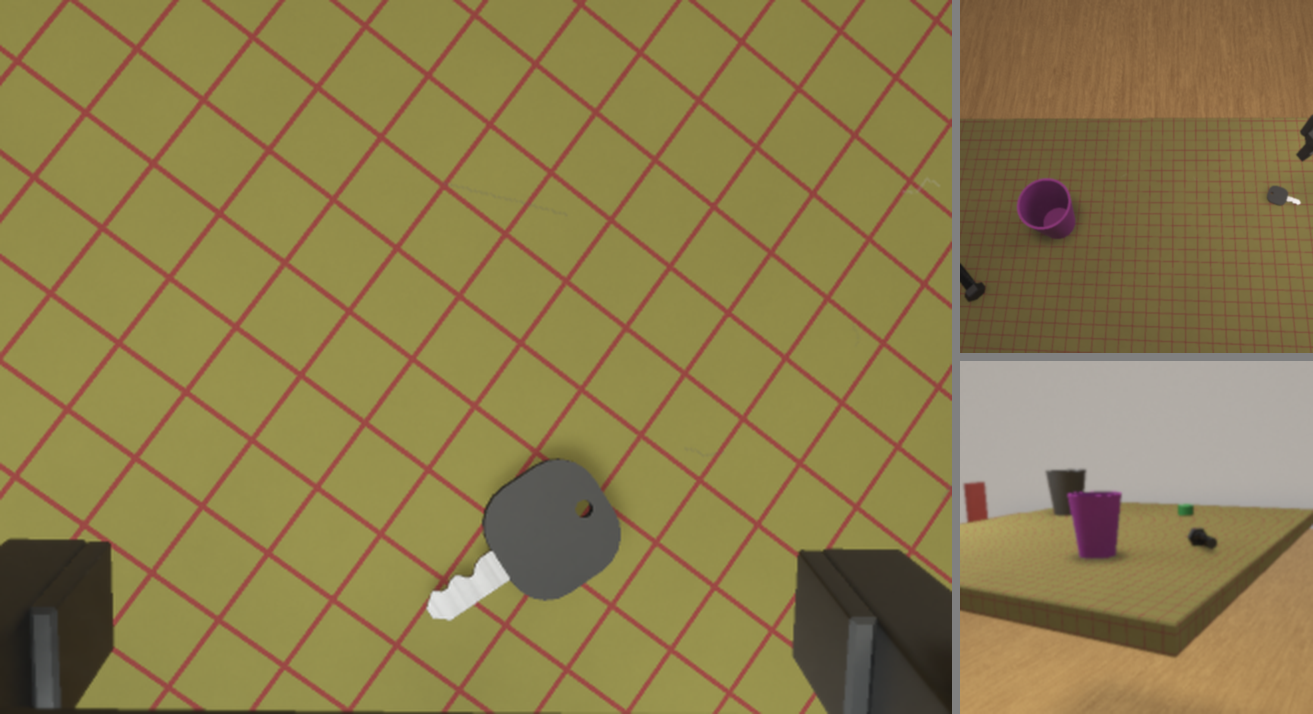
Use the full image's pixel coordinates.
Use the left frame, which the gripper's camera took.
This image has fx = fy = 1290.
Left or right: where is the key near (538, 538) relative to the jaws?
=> Right
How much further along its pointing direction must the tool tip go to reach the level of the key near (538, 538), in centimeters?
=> 14.6 centimeters
